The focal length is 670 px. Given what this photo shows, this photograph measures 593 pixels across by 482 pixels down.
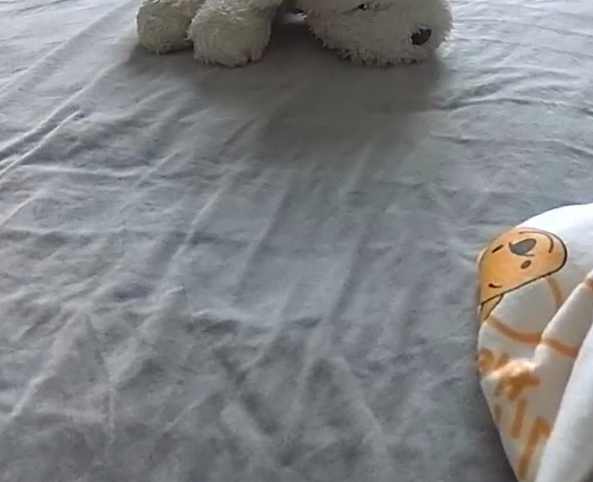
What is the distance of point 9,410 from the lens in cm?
26.0

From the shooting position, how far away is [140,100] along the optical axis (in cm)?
47.8

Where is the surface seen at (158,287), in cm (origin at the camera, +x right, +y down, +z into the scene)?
(-6.6, 2.1, 31.3)

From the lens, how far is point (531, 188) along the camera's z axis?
0.361 metres

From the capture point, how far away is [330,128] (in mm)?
424

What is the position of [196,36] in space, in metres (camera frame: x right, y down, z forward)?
(-0.084, -0.165, 0.515)

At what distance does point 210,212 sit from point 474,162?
6.18 inches

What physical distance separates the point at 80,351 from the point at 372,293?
13.4cm

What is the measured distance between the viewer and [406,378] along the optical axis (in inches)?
10.23

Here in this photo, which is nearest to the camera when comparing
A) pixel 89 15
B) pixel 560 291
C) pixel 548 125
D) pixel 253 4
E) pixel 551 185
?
pixel 560 291

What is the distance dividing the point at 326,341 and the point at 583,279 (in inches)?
4.28

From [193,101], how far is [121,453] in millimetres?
289

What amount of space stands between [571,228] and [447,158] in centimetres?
12.8

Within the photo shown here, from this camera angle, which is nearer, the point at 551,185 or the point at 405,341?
the point at 405,341

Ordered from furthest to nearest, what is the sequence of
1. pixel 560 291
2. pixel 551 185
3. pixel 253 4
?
pixel 253 4, pixel 551 185, pixel 560 291

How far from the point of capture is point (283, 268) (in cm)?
31.9

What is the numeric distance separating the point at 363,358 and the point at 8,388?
156 millimetres

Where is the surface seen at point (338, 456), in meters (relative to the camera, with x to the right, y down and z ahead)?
(0.014, 0.078, 0.233)

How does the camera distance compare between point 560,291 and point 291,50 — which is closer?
point 560,291

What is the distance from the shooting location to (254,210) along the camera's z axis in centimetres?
36.0

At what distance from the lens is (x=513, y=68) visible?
1.641ft

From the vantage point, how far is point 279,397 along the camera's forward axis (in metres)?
0.257

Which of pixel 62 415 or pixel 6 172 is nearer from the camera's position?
pixel 62 415
